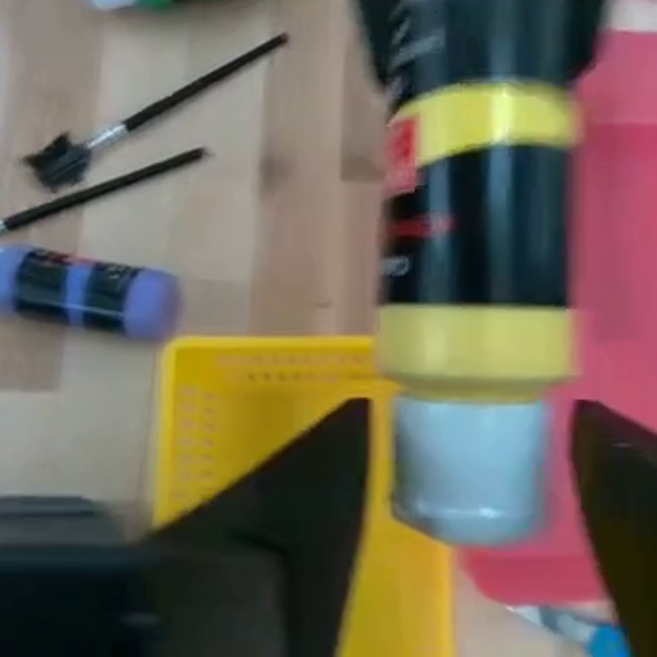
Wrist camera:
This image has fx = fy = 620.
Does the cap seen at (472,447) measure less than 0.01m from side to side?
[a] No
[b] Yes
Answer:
a
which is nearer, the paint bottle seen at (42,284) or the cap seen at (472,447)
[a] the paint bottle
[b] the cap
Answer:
b
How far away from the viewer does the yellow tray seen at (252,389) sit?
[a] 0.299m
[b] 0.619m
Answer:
a
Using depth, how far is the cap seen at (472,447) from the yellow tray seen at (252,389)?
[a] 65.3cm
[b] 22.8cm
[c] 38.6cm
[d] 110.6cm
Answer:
b
